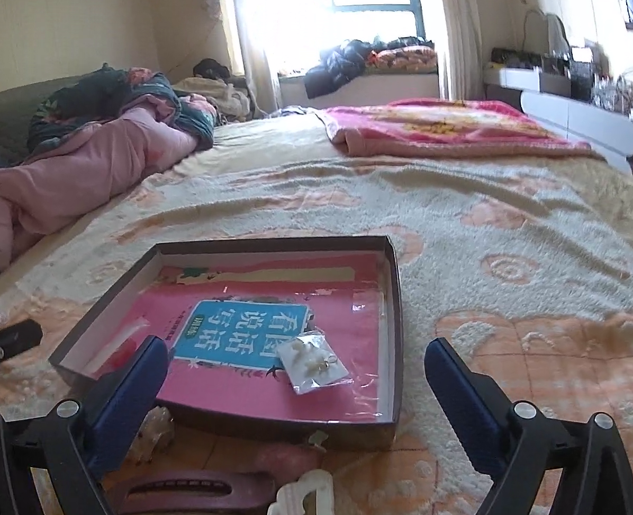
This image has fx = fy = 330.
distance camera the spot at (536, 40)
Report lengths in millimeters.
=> 1846 mm.
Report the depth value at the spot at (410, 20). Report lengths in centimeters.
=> 258.5 cm.
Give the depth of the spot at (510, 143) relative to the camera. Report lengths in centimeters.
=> 69.0 cm.
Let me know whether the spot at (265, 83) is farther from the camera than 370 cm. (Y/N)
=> N.
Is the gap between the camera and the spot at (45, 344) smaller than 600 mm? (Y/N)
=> Y.
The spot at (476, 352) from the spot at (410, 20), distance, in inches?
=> 139.1 in.
